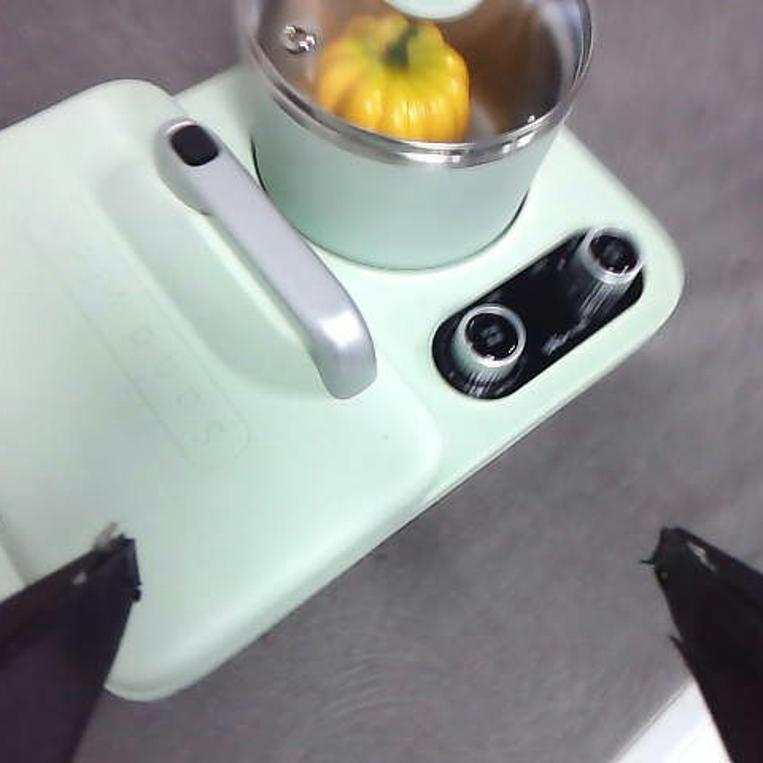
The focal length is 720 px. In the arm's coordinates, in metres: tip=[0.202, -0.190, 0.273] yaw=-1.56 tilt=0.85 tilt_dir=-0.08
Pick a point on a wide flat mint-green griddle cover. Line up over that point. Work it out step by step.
Wide flat mint-green griddle cover: pixel (118, 366)
Spot straight below the gripper: (353, 690)
Error right in the image ≈ -0.106 m
Error up in the image ≈ 0.117 m
Image right, in the arm's axes = (cos(yaw), sin(yaw)) = (cos(-1.56), sin(-1.56)) = (0.011, -1.000)
Image up, in the arm's axes = (-sin(yaw), cos(yaw)) = (1.000, 0.011)
Move = error right × image right + error up × image up = -0.106 × (0.011, -1.000) + 0.117 × (1.000, 0.011) = (0.116, 0.107) m
New position = tip + move = (0.202, -0.190) + (0.116, 0.107) = (0.318, -0.083) m
Distance to move = √(0.116² + 0.107²) = 0.158 m
Already lined up (within 0.02 m)? 0.158 ≥ 0.02, so no
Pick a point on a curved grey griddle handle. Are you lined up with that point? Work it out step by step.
Curved grey griddle handle: pixel (269, 255)
Spot straight below the gripper: (353, 690)
Error right in the image ≈ -0.042 m
Error up in the image ≈ 0.149 m
Image right, in the arm's axes = (cos(yaw), sin(yaw)) = (cos(-1.56), sin(-1.56)) = (0.011, -1.000)
Image up, in the arm's axes = (-sin(yaw), cos(yaw)) = (1.000, 0.011)
Move = error right × image right + error up × image up = -0.042 × (0.011, -1.000) + 0.149 × (1.000, 0.011) = (0.149, 0.044) m
New position = tip + move = (0.202, -0.190) + (0.149, 0.044) = (0.351, -0.146) m
Distance to move = √(0.149² + 0.044²) = 0.155 m
Lined up (within 0.02 m)? 0.155 ≥ 0.02, so no
